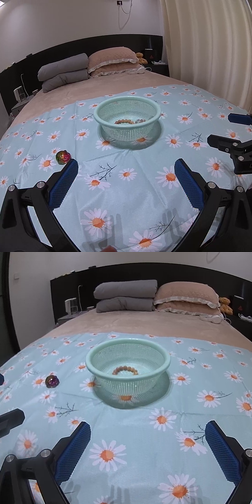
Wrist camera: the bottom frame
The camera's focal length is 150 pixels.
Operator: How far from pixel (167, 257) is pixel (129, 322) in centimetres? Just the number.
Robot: 122.7
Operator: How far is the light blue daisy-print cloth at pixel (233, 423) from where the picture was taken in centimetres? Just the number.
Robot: 23.5
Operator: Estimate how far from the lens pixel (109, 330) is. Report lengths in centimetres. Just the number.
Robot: 79.3
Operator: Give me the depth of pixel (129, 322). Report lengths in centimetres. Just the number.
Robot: 92.3
